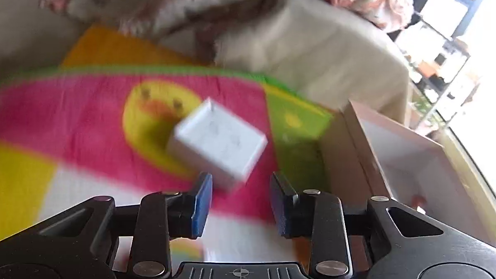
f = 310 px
What's the depth to the colourful play mat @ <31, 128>?
1: 201 millimeters
2: 100 millimeters
1: 201 millimeters
With the gripper opened to 38 millimeters, will the small white box @ <219, 143> fit between the fingers?
1: Yes
2: No
2: No
What's the distance from my viewpoint to the small white box @ <219, 143>?
1: 493 millimeters
2: 259 millimeters
2: 259 millimeters
What is the depth value of the pink box @ <401, 157>?
1: 176 millimeters
2: 263 millimeters
3: 117 millimeters
4: 393 millimeters
4: 393 millimeters
